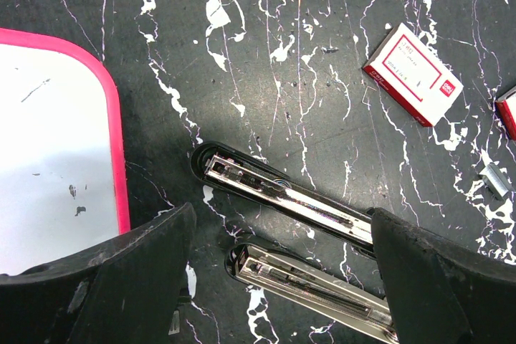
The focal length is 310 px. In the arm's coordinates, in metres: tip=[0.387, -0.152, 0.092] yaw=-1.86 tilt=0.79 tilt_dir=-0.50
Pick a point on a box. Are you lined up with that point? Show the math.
Box: at (403, 66)
Where the gripper would land, going straight down: (264, 193)
Gap right in the picture ~ 0.102 m
Gap up in the picture ~ 0.087 m
Picture right, in the arm's axes = (cos(yaw), sin(yaw)) = (cos(-1.86), sin(-1.86)) = (-0.285, -0.958)
Picture up, in the arm's axes = (-sin(yaw), cos(yaw)) = (0.958, -0.285)
Move = gap right * picture right + gap up * picture up = 0.102 * (-0.285, -0.958) + 0.087 * (0.958, -0.285) = (0.054, -0.123) m
New position = tip + move = (0.387, -0.152) + (0.054, -0.123) = (0.441, -0.275) m
Distance to move = sqrt(0.054**2 + (-0.123)**2) = 0.134 m
Lined up (within 0.02 m)? 0.134 >= 0.02, so no
